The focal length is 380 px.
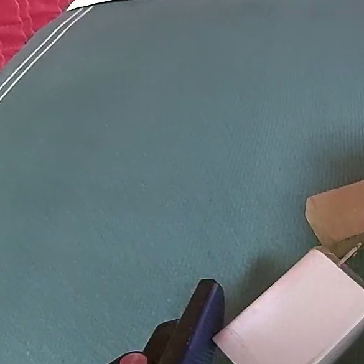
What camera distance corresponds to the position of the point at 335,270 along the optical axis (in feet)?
0.330

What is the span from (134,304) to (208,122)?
0.118m

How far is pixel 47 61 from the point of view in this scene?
32.8 centimetres

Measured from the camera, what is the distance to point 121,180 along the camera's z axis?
0.682ft

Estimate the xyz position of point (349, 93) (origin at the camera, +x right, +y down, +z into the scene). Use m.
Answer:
(0.103, -0.056, 0.218)

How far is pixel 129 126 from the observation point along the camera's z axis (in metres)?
0.239

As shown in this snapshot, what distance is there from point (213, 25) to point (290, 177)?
0.185 metres

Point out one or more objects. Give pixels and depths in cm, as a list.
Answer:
- white plug adapter (299, 329): 9.6 cm
- green mat (112, 186): 20.6 cm

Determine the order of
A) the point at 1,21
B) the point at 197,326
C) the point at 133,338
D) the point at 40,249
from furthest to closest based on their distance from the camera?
the point at 1,21 > the point at 40,249 > the point at 133,338 > the point at 197,326

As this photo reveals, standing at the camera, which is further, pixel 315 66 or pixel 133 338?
pixel 315 66

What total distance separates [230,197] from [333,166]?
5.5cm

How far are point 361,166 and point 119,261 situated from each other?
5.09 inches

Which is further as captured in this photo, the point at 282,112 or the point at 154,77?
the point at 154,77

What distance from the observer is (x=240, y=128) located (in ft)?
0.711

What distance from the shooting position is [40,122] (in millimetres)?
265

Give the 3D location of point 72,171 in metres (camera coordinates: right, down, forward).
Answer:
(-0.066, -0.006, 0.221)

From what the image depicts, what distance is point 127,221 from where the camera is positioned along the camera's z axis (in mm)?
187

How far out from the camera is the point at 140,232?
18.1cm
